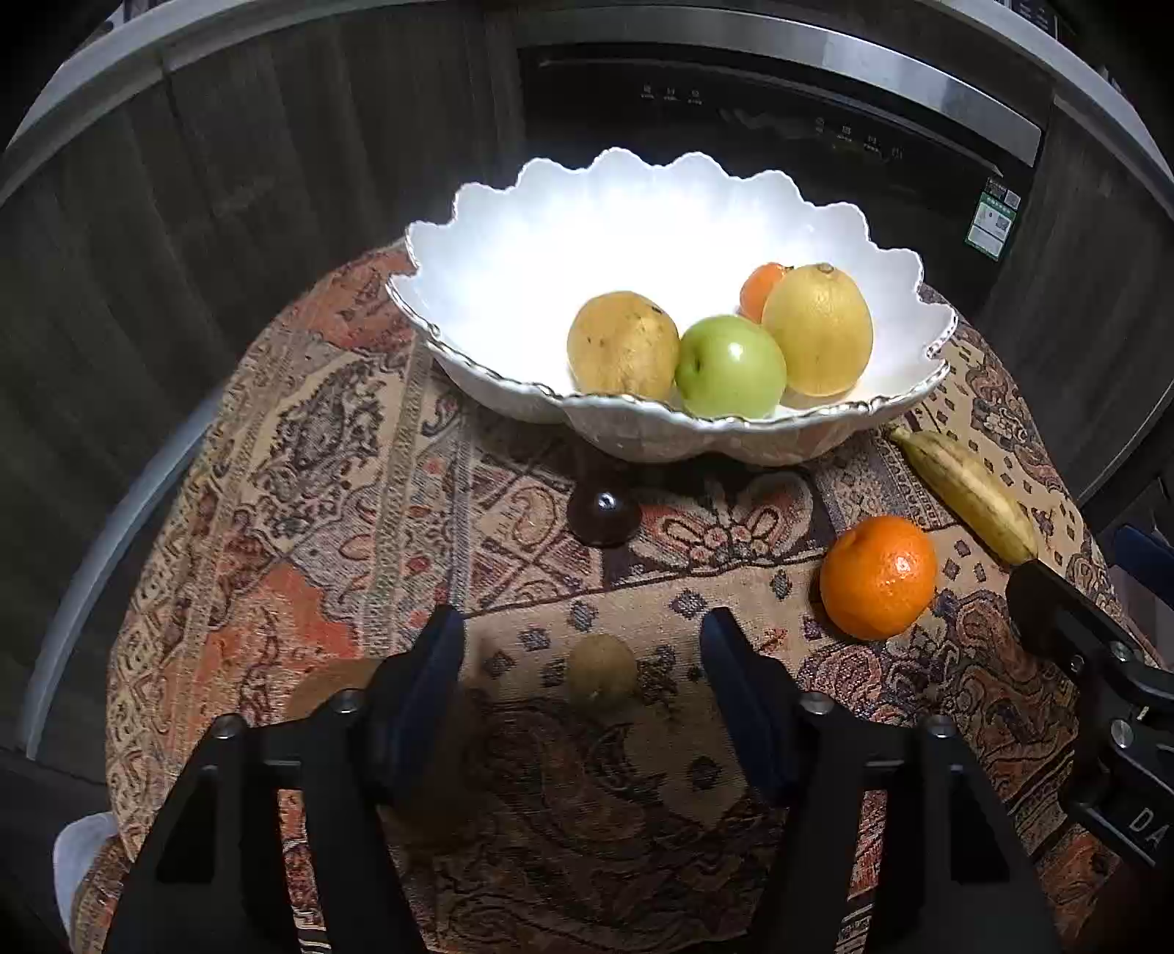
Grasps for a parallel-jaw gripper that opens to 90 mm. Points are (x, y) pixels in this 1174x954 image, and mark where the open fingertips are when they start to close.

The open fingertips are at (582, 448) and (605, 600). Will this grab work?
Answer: Yes

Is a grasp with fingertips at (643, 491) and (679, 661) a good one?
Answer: No

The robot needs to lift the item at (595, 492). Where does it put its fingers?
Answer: [[539, 514], [666, 517]]

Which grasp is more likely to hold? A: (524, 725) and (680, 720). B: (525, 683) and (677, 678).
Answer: B

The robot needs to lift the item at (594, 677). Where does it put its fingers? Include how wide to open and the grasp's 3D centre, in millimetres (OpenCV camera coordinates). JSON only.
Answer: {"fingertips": [[533, 669], [668, 679]], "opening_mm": 44, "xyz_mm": [6, 57, 137]}

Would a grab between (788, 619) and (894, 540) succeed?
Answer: Yes

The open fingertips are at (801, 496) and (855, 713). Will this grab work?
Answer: No

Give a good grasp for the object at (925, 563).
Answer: [[812, 528], [904, 663]]

